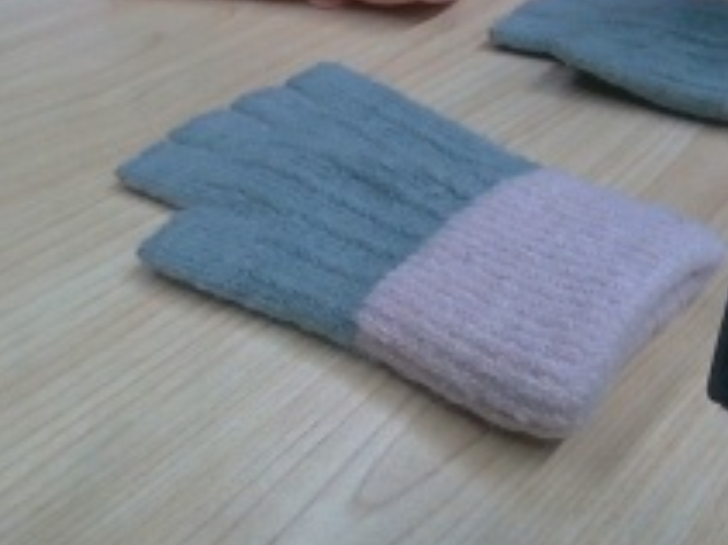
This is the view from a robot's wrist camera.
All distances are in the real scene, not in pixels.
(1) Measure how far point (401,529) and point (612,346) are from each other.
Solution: 0.06 m
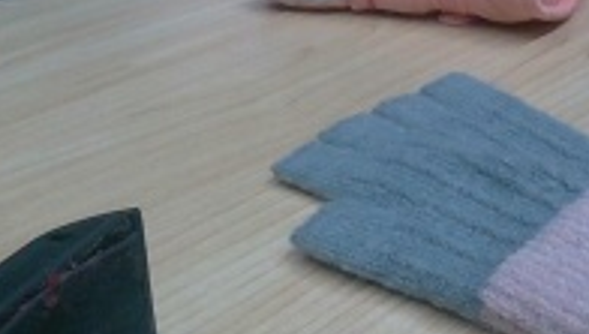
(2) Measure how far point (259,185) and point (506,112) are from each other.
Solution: 0.10 m
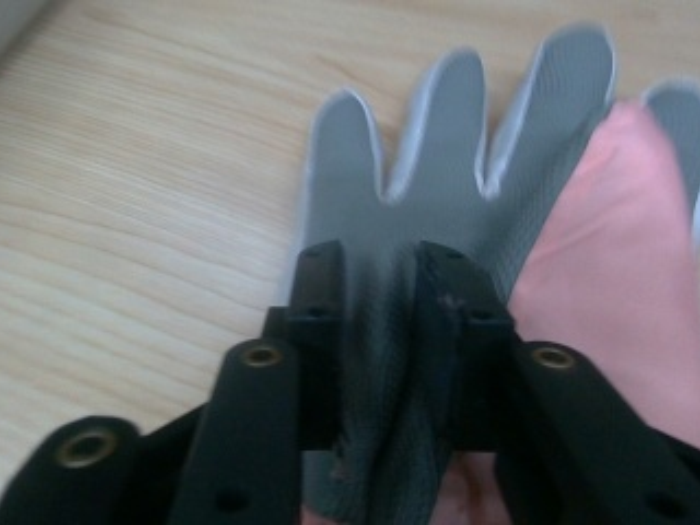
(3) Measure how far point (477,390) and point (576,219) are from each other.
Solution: 0.05 m
